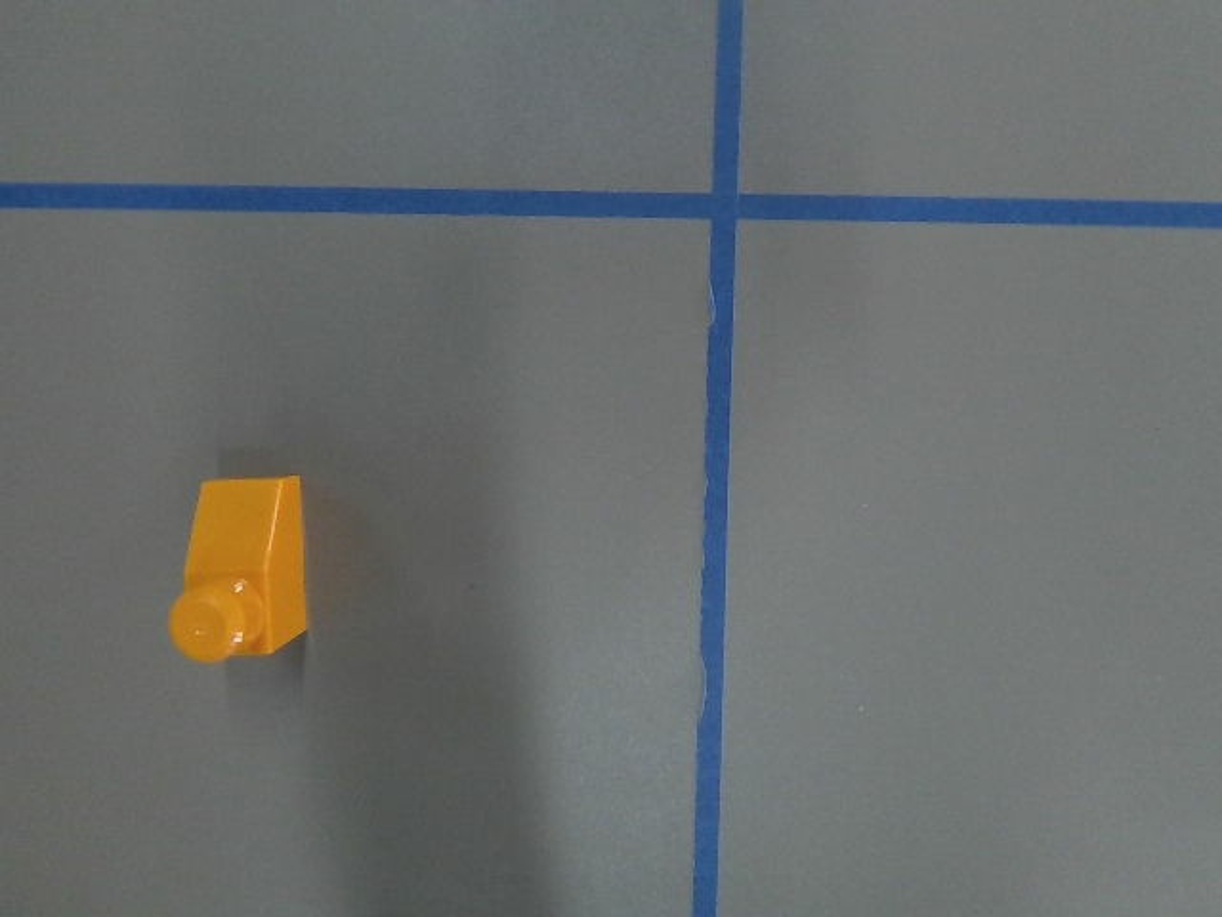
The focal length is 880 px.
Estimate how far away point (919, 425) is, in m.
0.35
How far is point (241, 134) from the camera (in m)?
0.34
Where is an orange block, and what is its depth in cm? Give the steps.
Location: (239, 606)
Endpoints: (185, 572), (301, 567)
Size in the image = √((301 − 185)² + (572 − 567)²) = 116 px
Actual size ≈ 4.2 cm
Depth = focal length × actual size / size in the image = 880 × 4.2 / 116 = 31.9 cm
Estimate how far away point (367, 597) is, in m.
0.35
